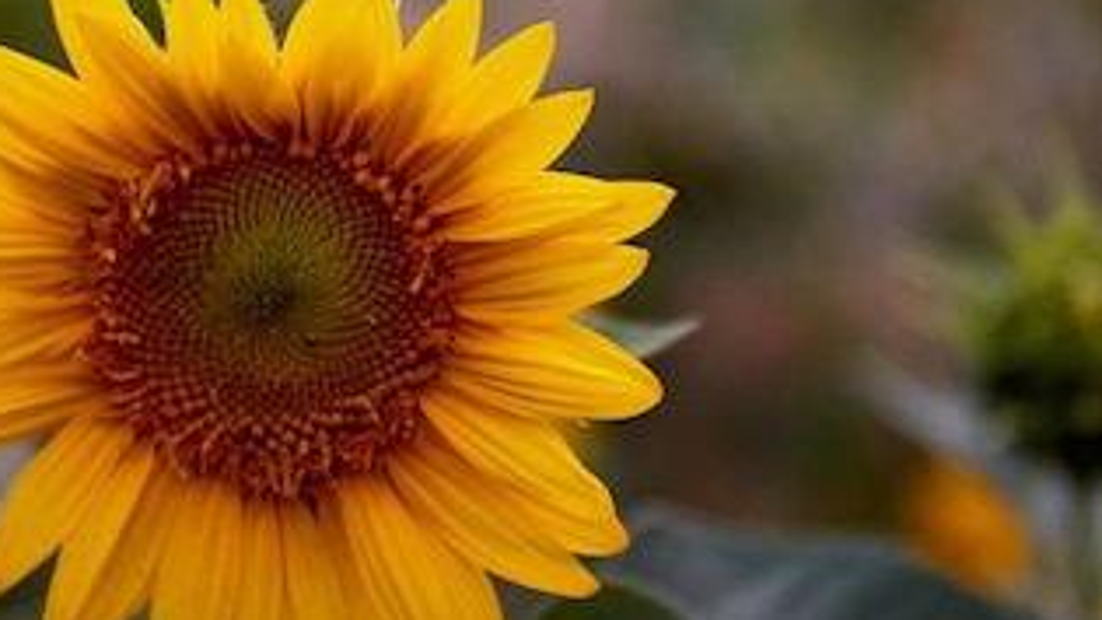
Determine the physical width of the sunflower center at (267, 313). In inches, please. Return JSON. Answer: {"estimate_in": 2.4}
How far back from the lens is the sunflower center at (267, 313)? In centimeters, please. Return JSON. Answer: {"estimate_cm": 62.8}
